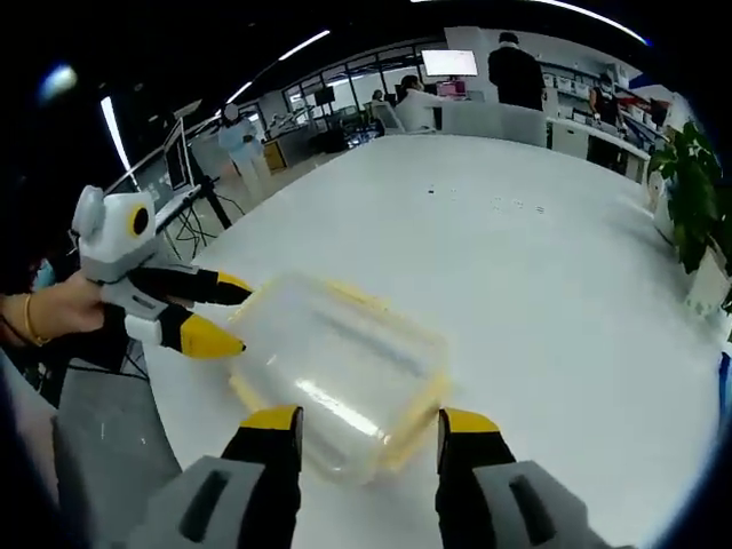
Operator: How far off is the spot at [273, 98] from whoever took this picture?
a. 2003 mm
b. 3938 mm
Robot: b
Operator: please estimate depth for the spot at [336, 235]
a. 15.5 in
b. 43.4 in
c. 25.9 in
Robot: a
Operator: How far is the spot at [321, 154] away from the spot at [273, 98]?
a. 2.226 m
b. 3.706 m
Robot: a
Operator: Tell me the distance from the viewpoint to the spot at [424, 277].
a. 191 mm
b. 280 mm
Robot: b
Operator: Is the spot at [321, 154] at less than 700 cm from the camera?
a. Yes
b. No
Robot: a
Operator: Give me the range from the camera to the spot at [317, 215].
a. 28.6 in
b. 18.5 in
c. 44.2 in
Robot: b
